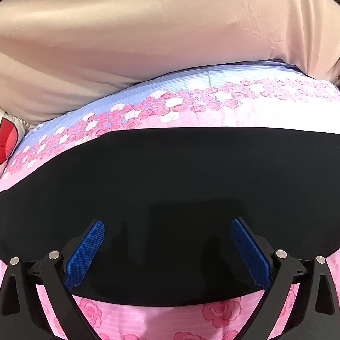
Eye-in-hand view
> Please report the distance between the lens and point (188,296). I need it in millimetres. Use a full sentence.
Along the camera's viewing axis, point (188,296) is 106 mm out.
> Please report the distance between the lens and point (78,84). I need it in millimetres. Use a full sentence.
Along the camera's viewing axis, point (78,84) is 354 mm out.
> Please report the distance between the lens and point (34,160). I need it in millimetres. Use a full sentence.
Along the camera's viewing axis, point (34,160) is 325 mm out.
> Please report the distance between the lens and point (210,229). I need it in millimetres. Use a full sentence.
Along the camera's viewing axis, point (210,229) is 139 mm out.
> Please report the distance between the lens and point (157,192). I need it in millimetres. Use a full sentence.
Along the camera's viewing axis, point (157,192) is 173 mm out.
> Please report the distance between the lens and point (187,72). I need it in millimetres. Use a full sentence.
Along the camera's viewing axis, point (187,72) is 375 mm out.
